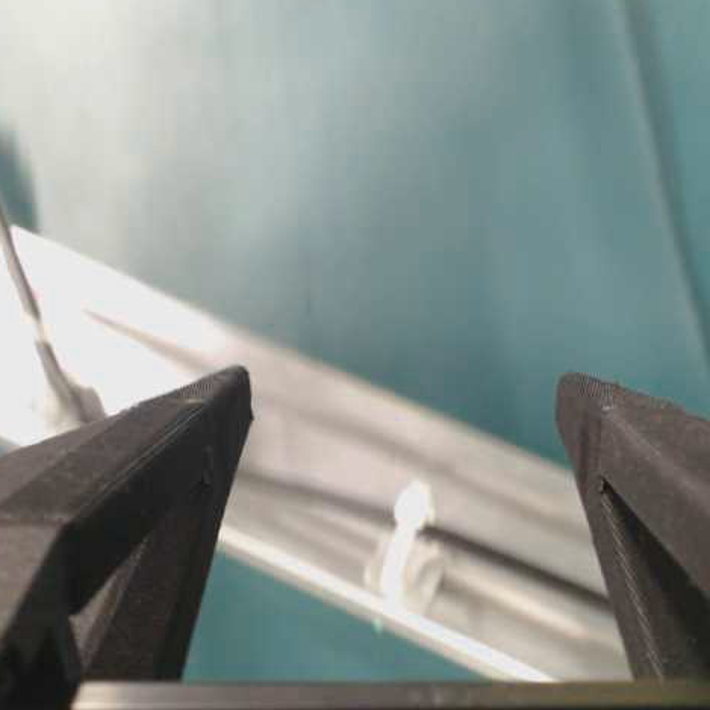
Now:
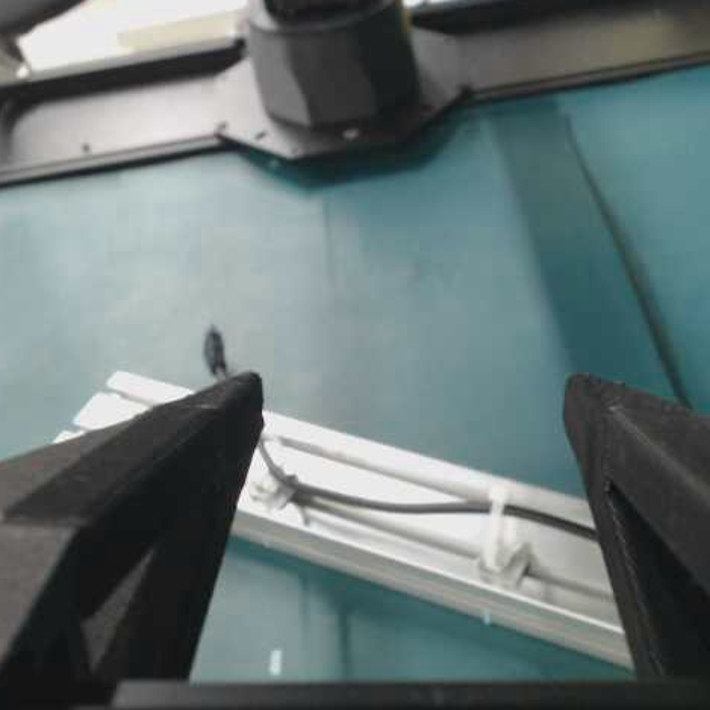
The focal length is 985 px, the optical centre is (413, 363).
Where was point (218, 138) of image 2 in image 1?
out of view
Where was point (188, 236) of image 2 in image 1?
out of view
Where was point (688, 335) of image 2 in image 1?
[703, 149]
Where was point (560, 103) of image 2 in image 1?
out of view
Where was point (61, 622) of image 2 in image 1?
on the gripper
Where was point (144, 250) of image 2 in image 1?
out of view
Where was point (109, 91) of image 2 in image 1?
out of view
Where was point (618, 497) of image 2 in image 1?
on the gripper
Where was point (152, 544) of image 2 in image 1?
on the gripper
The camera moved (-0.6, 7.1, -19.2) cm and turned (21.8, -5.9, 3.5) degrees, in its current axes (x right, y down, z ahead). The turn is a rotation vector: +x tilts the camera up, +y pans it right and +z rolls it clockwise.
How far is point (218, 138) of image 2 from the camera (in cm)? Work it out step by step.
In image 1: out of view, so can't triangulate
Depth by eye ≈ 77.6 cm
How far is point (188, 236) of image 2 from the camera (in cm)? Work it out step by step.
In image 1: out of view, so can't triangulate
Depth by eye ≈ 69.6 cm
